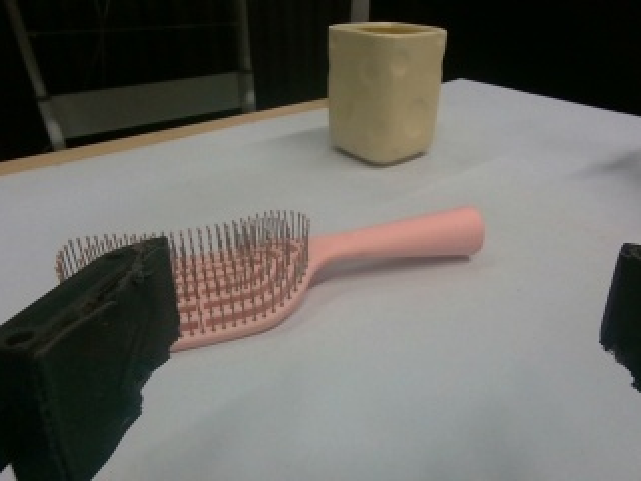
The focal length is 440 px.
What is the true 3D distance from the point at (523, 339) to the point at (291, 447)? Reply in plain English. The Euclidean distance from the point at (523, 339) to the point at (291, 447) measures 123 mm.
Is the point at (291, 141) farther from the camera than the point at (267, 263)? Yes.
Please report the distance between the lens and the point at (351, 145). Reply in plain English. Measured from the camera, the point at (351, 145) is 398 mm away.
